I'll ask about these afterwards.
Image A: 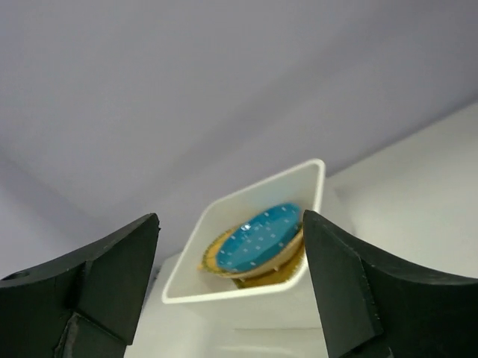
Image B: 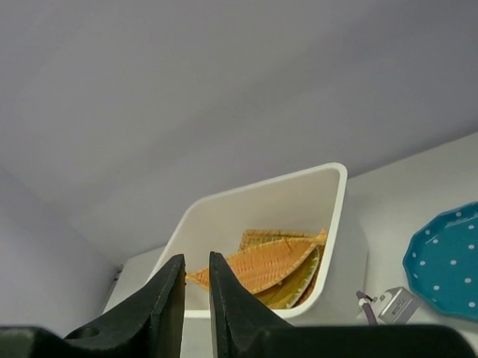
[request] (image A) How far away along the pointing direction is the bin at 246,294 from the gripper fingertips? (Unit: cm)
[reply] 6.1
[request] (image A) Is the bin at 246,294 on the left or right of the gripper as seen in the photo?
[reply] right
